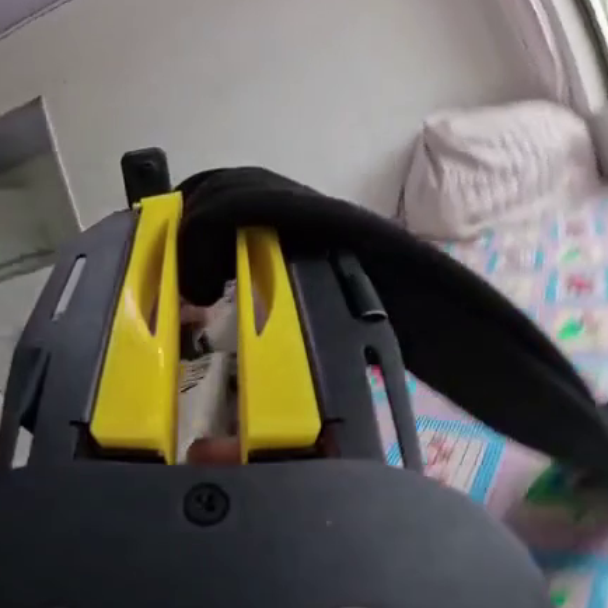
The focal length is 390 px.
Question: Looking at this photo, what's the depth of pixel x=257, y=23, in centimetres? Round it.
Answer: 195

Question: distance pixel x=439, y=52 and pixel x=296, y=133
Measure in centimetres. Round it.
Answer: 105

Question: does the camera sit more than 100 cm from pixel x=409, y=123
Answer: yes

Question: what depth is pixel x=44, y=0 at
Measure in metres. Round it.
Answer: 1.68

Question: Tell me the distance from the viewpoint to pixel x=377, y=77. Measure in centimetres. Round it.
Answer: 212

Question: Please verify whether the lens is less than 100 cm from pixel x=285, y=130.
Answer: no

